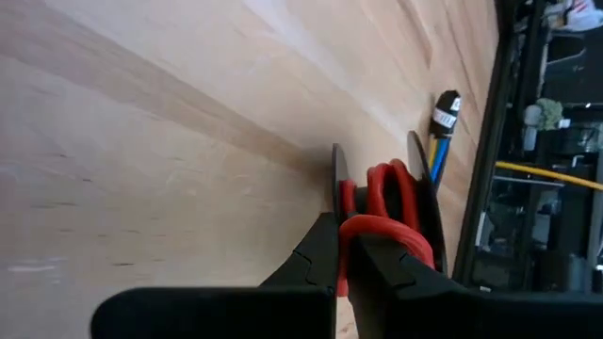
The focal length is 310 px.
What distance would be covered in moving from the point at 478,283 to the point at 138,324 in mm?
510

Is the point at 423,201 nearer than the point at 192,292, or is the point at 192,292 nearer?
the point at 192,292

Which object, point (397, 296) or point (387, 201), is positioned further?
point (387, 201)

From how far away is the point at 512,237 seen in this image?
474 mm

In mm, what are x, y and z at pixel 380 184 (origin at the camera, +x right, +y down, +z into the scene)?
(26, 4, 105)

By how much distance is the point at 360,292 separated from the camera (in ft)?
0.252

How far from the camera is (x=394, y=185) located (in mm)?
110

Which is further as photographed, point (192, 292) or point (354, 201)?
point (354, 201)

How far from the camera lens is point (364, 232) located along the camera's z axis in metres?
0.084

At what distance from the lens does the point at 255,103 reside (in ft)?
0.362

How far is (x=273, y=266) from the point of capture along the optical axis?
128 millimetres

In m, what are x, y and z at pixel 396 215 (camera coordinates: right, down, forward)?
(0.031, 0.015, 0.104)

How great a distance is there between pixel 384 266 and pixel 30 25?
89 mm

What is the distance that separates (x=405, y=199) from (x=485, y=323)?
0.070 m

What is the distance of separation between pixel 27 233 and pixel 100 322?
0.047m

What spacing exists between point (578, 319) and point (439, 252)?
6.1 centimetres

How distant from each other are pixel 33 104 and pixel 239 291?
0.064 metres

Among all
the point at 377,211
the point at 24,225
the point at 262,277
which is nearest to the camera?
the point at 24,225

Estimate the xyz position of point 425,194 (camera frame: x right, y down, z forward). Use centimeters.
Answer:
(4.1, 0.8, 10.4)

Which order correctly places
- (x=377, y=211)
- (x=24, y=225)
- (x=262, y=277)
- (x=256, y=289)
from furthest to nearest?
1. (x=262, y=277)
2. (x=377, y=211)
3. (x=24, y=225)
4. (x=256, y=289)

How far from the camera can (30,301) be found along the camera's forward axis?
68 mm

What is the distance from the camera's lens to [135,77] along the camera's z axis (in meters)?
0.078

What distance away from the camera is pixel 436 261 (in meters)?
0.094
